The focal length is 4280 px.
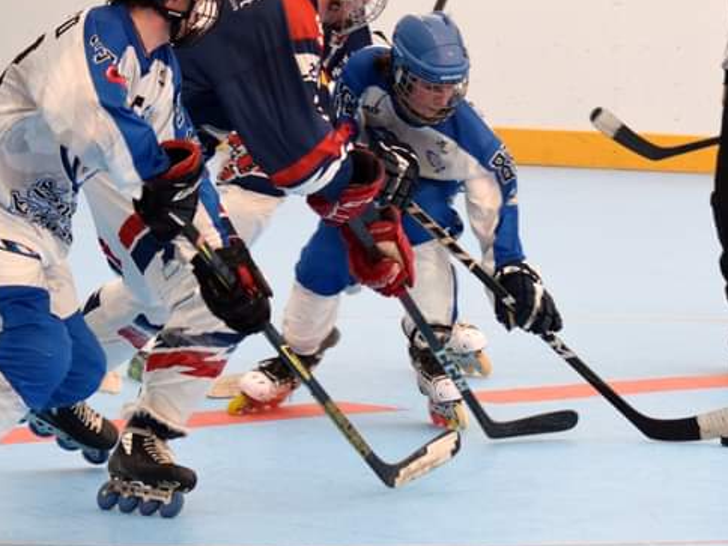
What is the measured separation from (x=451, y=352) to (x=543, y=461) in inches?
47.9

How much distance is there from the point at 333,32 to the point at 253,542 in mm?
2528

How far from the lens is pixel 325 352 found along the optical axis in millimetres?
11730

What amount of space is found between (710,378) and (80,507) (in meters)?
3.27

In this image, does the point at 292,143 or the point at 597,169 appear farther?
the point at 597,169

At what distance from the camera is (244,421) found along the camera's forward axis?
33.8ft

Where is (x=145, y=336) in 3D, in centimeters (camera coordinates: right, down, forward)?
(-48, 14, 948)

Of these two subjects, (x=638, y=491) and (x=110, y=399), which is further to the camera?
(x=110, y=399)

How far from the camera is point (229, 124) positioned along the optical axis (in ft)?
30.8

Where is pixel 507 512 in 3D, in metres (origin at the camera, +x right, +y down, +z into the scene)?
(0.29, 0.48, 8.50)

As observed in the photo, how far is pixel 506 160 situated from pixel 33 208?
2216mm

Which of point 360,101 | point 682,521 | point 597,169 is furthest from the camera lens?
point 597,169

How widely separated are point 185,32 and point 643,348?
4749 mm

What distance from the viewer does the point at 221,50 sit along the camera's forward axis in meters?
8.54

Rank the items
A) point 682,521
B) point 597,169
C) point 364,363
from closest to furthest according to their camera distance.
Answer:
point 682,521, point 364,363, point 597,169

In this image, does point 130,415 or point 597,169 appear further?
point 597,169

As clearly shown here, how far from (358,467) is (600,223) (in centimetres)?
868

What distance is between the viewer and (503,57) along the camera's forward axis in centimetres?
2241

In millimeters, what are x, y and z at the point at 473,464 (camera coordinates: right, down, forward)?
(240, 420, 9404)

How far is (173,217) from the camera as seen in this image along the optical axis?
7679 mm

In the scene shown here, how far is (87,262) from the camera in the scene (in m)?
15.6

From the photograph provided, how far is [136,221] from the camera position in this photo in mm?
8627

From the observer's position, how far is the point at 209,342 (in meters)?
8.57
